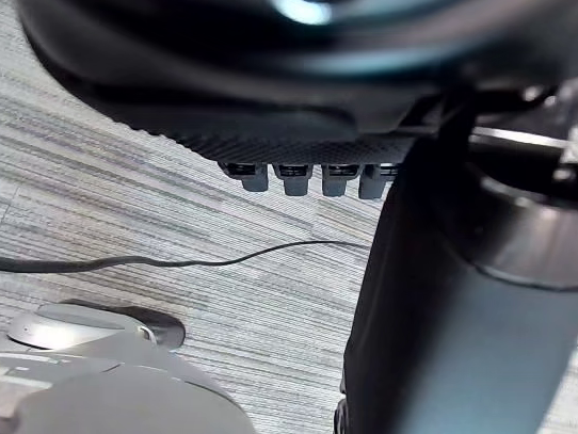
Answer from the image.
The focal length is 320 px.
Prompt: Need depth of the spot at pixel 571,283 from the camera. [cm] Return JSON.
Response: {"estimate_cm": 4.6}

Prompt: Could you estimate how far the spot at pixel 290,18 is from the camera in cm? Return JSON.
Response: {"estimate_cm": 4.7}

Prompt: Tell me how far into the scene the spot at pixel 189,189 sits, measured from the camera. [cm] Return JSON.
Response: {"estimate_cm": 59.7}

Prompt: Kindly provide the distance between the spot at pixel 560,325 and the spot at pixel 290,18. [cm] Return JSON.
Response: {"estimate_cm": 6.5}

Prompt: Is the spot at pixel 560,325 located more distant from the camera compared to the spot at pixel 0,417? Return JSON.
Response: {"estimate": false}

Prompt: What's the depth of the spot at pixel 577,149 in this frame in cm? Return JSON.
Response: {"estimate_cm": 101.8}

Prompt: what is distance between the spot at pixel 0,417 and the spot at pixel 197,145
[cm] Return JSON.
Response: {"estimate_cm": 17.4}

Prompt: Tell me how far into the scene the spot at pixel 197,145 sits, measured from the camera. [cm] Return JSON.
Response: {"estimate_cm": 7.6}

